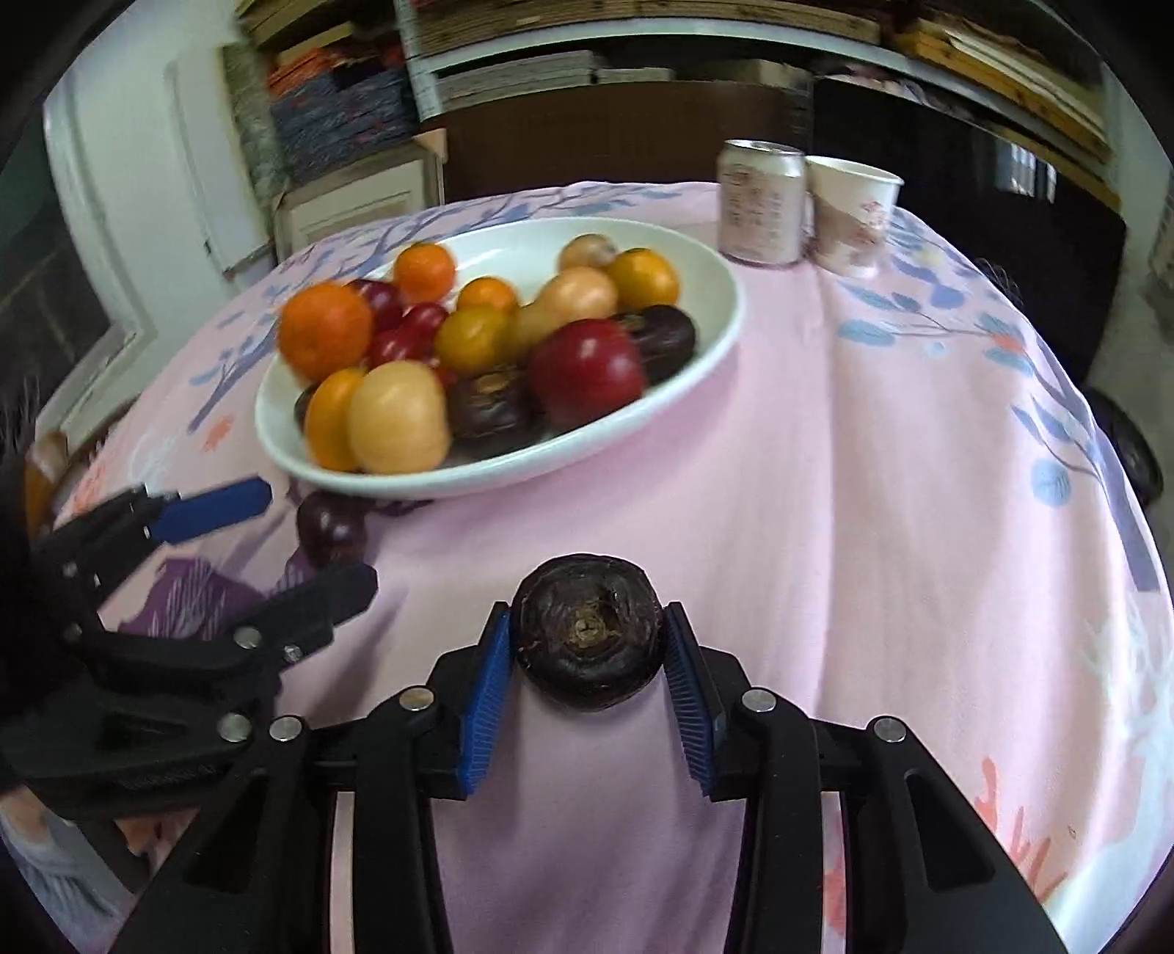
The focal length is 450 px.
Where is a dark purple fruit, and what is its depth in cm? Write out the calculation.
Position in the image: (585, 617)
Edges: (511, 632), (663, 632)
Size in pixels = 663 - 511 = 152 px
Physical size ~ 3.9 cm
Depth = focal length * physical size / size in pixels = 450 * 3.9 / 152 = 11.5 cm
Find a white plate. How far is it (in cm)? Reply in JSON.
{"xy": [519, 253], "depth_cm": 28.6}
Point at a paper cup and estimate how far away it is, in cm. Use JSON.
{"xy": [853, 197], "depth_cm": 21.3}
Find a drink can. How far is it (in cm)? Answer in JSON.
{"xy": [760, 177], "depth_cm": 22.5}
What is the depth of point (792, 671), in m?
0.115
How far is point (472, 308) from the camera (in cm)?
18.5
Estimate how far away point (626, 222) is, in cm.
26.4
